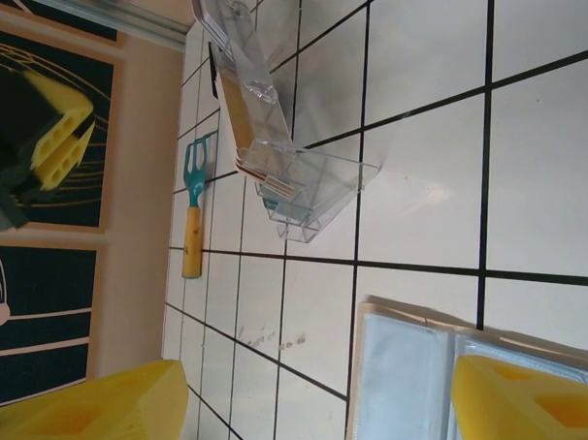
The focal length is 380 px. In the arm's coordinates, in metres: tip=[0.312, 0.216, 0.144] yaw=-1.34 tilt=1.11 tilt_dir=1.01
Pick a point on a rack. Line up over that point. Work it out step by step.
Rack: at (281, 145)
Where the gripper would land: (563, 348)
Offset right in the image ≈ -0.133 m
Offset up in the image ≈ 0.135 m
Image right, in the arm's axes = (cos(yaw), sin(yaw)) = (cos(-1.34), sin(-1.34)) = (0.229, -0.973)
Image up, in the arm's axes = (-sin(yaw), cos(yaw)) = (0.973, 0.229)
Move = offset right * image right + offset up * image up = -0.133 * (0.229, -0.973) + 0.135 * (0.973, 0.229) = (0.101, 0.160) m
Goal = tip + move = (0.312, 0.216) + (0.101, 0.160) = (0.413, 0.376) m
Distance to move = sqrt(0.101^2 + 0.160^2) = 0.189 m
Lined up before the move (within 0.02 m)? 0.189 >= 0.02, so no
